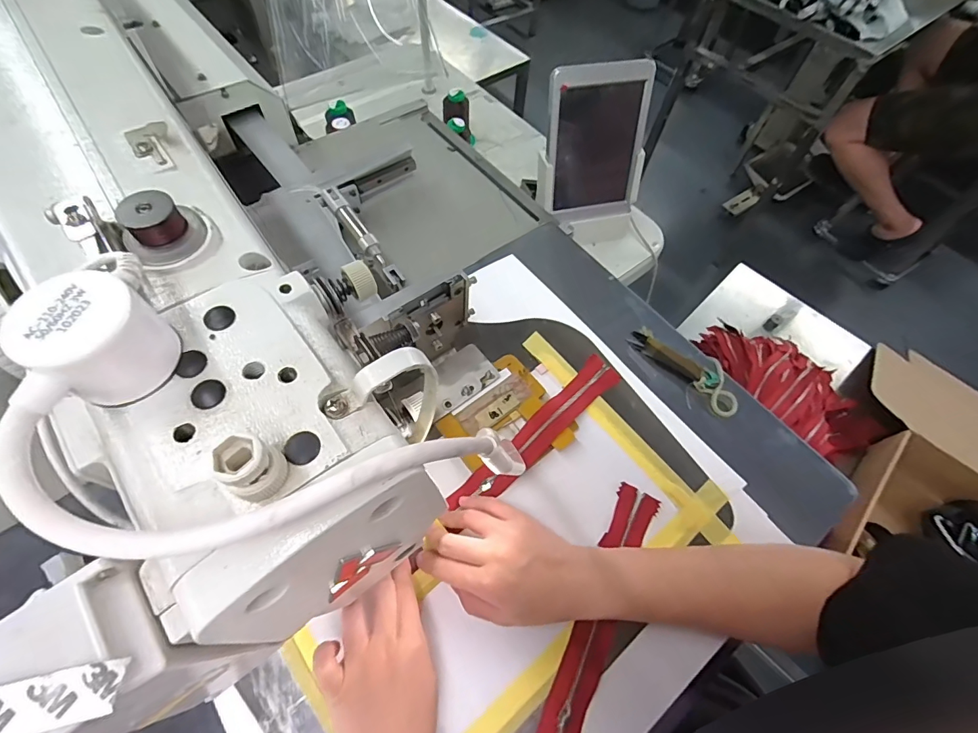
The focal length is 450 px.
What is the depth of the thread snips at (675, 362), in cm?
50.2
